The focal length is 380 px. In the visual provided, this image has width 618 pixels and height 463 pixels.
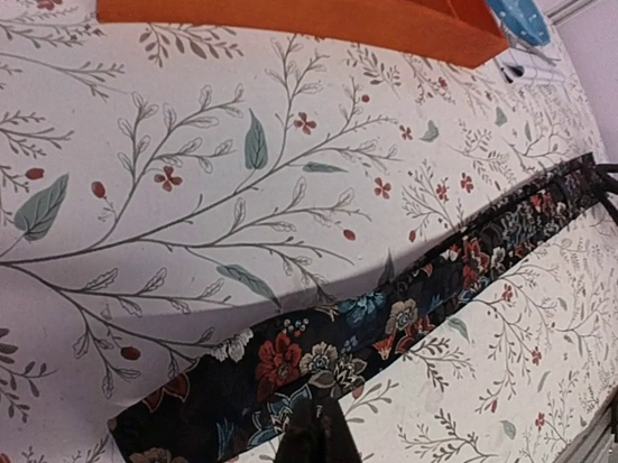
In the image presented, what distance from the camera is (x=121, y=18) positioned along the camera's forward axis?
16.6 centimetres

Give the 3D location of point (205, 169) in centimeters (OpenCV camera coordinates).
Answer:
(-5.0, -3.0, 17.9)

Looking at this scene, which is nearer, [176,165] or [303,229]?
[176,165]

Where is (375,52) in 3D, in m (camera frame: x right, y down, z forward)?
(0.050, -0.136, 0.265)

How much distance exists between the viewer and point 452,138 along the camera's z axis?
28.8 centimetres

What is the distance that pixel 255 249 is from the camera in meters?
0.18

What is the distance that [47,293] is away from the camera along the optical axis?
0.13 metres

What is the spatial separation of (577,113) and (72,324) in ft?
2.34

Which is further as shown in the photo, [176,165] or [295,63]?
[295,63]

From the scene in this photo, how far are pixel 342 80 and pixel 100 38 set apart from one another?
0.502ft

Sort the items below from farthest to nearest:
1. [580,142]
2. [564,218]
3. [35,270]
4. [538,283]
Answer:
[580,142] → [564,218] → [538,283] → [35,270]

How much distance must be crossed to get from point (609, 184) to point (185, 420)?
526mm

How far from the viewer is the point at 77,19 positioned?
157 mm

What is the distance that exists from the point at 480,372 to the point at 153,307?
0.22 m

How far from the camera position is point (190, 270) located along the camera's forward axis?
16.4 centimetres

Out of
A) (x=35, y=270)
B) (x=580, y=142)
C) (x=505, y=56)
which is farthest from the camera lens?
(x=580, y=142)

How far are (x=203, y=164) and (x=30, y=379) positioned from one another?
0.13m

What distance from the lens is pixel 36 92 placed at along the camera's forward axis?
0.14m

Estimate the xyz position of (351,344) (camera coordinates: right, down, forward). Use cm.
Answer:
(2.1, 5.6, 18.3)

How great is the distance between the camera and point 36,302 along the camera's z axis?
5.02 inches

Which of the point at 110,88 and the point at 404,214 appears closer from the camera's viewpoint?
the point at 110,88

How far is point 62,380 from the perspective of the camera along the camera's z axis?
0.12m

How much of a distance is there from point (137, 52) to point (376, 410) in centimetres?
23.3
